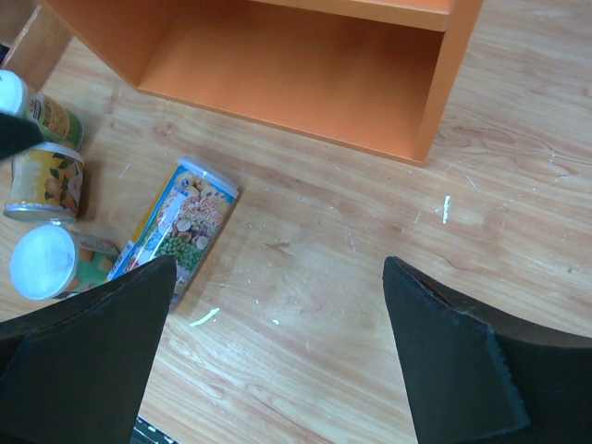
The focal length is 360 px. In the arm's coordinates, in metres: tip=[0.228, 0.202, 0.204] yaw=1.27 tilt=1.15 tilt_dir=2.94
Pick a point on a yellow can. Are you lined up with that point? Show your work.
Yellow can: pixel (46, 189)
Going straight down, the gripper lands at: (330, 296)
Offset right in the image ≈ -0.277 m
Offset up in the image ≈ 0.104 m
Image right, in the arm's axes = (cos(yaw), sin(yaw)) = (cos(1.27), sin(1.27)) = (0.296, 0.955)
Image up, in the arm's axes = (-sin(yaw), cos(yaw)) = (-0.955, 0.296)
Move = offset right · image right + offset up · image up = -0.277 · (0.296, 0.955) + 0.104 · (-0.955, 0.296) = (-0.181, -0.234) m
Goal = tip + move = (0.228, 0.202) + (-0.181, -0.234) = (0.047, -0.032) m
Distance to move = √((-0.181)² + (-0.234)²) = 0.296 m
Lined up (within 0.02 m)? 0.296 ≥ 0.02, so no
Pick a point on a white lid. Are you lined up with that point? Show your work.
White lid: pixel (43, 259)
Going straight down, the gripper lands at: (330, 296)
Offset right in the image ≈ -0.250 m
Offset up in the image ≈ 0.029 m
Image right, in the arm's axes = (cos(yaw), sin(yaw)) = (cos(1.27), sin(1.27)) = (0.296, 0.955)
Image up, in the arm's axes = (-sin(yaw), cos(yaw)) = (-0.955, 0.296)
Move = offset right · image right + offset up · image up = -0.250 · (0.296, 0.955) + 0.029 · (-0.955, 0.296) = (-0.102, -0.230) m
Goal = tip + move = (0.228, 0.202) + (-0.102, -0.230) = (0.126, -0.028) m
Distance to move = √((-0.102)² + (-0.230)²) = 0.252 m
Lined up (within 0.02 m)? 0.252 ≥ 0.02, so no
